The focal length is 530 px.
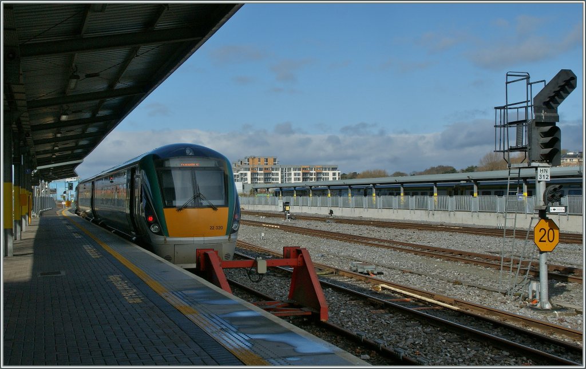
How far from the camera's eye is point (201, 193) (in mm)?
12578

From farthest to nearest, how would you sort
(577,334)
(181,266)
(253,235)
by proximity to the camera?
(253,235)
(181,266)
(577,334)

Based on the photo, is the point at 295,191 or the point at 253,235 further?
the point at 295,191

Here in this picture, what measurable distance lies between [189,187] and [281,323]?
671 centimetres

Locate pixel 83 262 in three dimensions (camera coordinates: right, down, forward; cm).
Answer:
(-484, 181, 1238)

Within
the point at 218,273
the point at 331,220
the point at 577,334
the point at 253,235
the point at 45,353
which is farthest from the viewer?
the point at 331,220

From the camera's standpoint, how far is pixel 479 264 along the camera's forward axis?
576 inches

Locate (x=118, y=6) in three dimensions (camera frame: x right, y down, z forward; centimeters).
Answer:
(-319, -326, 976)

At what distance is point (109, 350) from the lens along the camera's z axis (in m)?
5.50

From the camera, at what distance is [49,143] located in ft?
84.5

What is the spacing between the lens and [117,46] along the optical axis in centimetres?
1116

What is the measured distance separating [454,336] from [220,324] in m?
3.38

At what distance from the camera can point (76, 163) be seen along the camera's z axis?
1527 inches

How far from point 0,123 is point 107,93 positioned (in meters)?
6.43

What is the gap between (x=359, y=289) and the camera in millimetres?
11500

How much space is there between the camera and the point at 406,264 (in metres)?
15.4

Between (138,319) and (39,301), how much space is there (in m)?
2.32

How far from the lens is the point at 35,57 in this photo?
10711 millimetres

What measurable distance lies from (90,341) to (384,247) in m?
14.2

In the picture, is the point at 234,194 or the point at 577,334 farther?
the point at 234,194

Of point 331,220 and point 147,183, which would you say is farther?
point 331,220

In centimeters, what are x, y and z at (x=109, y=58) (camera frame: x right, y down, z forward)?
(-449, -308, 1309)

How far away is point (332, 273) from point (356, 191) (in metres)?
39.8
